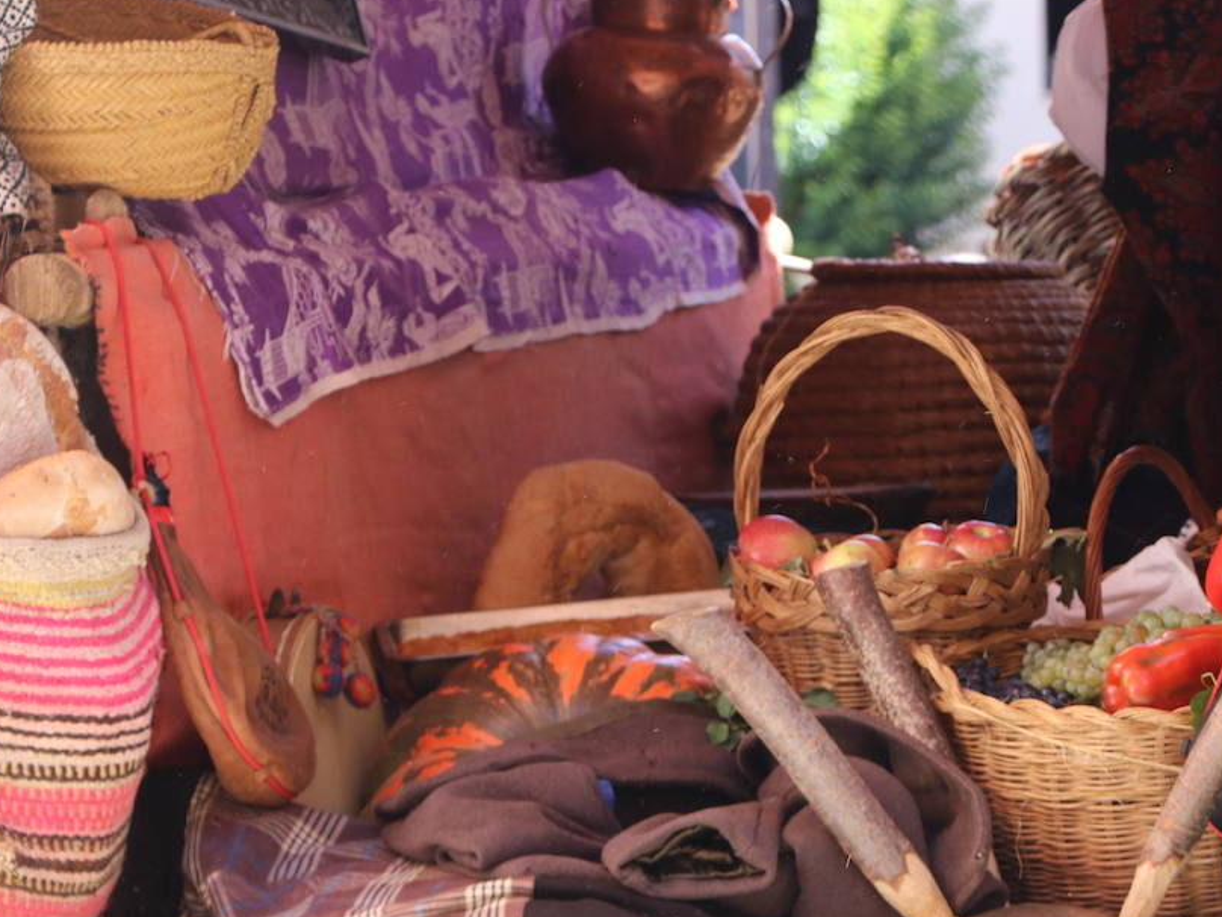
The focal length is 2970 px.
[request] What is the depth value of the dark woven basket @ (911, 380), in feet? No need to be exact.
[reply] 12 ft.
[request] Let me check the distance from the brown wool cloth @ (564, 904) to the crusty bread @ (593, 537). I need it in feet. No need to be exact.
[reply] 3 ft.
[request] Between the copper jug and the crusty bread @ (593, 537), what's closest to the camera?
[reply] The crusty bread.
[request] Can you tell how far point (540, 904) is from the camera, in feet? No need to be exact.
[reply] 7 ft.
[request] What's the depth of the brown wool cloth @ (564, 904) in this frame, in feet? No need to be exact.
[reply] 7 ft.
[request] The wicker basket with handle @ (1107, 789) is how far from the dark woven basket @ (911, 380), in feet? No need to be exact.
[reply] 4 ft.
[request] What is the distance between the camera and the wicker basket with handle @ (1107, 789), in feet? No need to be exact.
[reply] 8 ft.
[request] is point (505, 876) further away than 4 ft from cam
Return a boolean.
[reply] True
